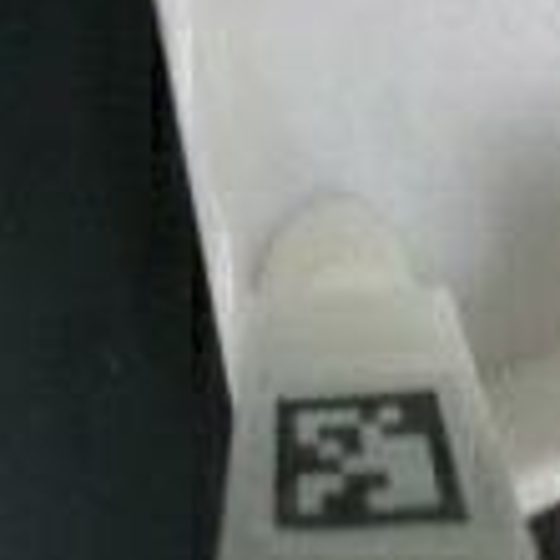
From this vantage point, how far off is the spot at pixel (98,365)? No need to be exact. 15 cm
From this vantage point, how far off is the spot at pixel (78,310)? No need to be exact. 15 cm
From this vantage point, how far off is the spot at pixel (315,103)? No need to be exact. 14 cm
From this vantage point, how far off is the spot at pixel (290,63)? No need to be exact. 14 cm
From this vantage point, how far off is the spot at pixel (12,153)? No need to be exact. 15 cm
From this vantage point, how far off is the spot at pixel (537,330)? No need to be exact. 15 cm
